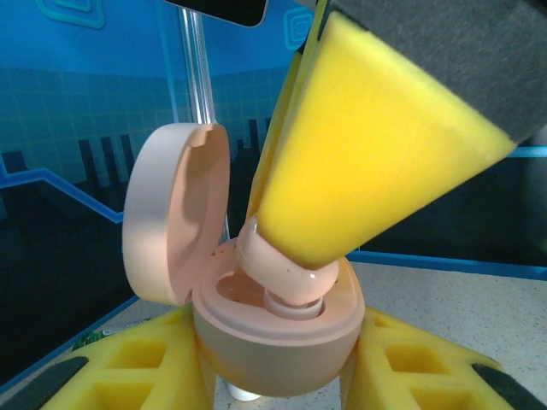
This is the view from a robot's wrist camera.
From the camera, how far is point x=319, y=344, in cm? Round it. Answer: Somewhere near 6 cm.
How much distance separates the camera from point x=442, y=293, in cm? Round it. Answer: I'd say 55 cm.
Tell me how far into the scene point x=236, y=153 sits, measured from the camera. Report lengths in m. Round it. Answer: I'd estimate 0.82 m.
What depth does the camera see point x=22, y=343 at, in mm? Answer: 472 mm from the camera.
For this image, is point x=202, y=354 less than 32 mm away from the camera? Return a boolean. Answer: False
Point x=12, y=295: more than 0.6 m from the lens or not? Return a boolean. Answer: False
